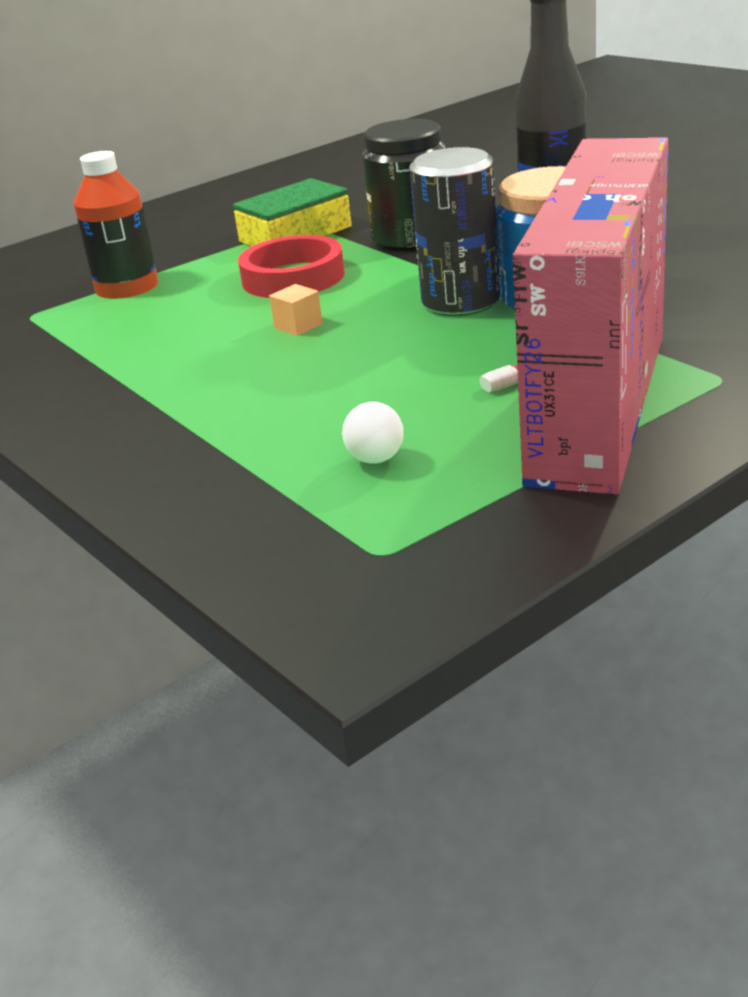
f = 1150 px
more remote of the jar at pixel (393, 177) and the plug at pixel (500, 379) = jar
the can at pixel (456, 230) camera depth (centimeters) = 90.7
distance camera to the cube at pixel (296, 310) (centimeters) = 94.1
